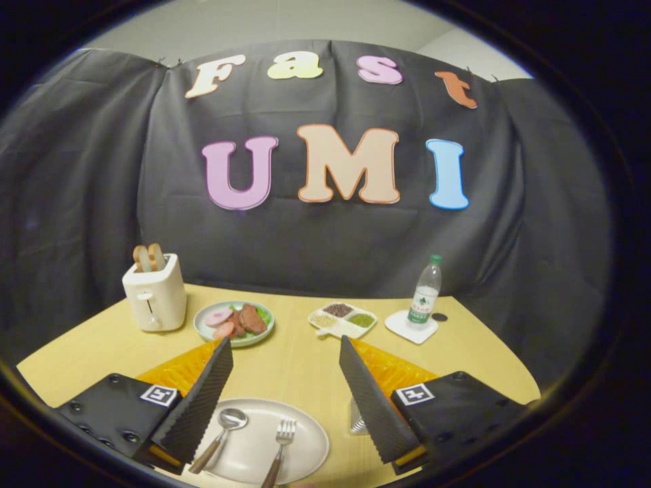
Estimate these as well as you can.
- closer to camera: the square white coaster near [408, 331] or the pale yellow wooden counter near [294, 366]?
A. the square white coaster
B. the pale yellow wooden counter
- B
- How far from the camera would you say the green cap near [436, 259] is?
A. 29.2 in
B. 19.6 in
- B
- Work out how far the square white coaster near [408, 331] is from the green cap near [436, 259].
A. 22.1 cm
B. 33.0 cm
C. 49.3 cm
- A
